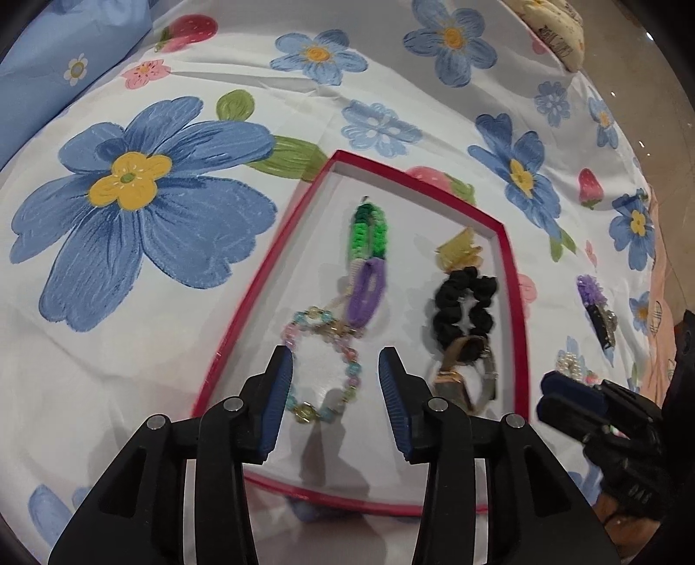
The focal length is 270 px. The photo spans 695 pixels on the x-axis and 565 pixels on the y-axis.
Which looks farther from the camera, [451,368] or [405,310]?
[405,310]

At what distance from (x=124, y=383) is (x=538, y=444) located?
0.192m

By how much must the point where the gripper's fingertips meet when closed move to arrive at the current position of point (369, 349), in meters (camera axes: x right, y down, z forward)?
(0.024, 0.009, 0.048)

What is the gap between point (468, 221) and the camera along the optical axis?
280 mm

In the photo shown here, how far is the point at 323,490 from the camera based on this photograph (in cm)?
12.1

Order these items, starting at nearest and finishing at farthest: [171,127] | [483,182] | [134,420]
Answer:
1. [134,420]
2. [171,127]
3. [483,182]

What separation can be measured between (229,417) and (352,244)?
0.170 metres

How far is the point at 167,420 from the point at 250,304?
0.096 m

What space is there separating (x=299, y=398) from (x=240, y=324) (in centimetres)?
5.6

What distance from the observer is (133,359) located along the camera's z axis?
12.0 cm

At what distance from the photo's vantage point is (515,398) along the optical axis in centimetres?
16.4

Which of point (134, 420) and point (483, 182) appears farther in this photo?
point (483, 182)

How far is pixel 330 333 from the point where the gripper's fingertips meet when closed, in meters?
0.046

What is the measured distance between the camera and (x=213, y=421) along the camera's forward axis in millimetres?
67

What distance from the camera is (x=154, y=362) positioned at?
0.125 m

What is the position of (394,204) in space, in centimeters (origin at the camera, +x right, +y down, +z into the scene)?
(6.2, -8.5, 26.8)

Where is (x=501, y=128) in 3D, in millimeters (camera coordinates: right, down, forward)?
(323, -304, 378)

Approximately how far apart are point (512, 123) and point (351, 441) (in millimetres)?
581

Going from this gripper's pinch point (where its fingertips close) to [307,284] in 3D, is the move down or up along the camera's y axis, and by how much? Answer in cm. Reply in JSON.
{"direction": "up", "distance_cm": 3.5}

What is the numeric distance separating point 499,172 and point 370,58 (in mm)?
293

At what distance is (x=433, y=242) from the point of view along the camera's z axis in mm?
254

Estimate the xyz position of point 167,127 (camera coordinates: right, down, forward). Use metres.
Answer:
(-0.182, -0.172, 0.210)

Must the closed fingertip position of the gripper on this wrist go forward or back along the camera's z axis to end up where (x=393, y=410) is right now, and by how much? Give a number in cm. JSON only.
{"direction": "back", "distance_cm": 4.3}

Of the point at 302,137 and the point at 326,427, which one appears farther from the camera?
the point at 302,137

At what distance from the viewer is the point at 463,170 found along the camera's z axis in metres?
0.328

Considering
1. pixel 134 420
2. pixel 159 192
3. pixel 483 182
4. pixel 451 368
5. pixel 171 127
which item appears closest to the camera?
pixel 134 420

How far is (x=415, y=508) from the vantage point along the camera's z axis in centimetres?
11.3
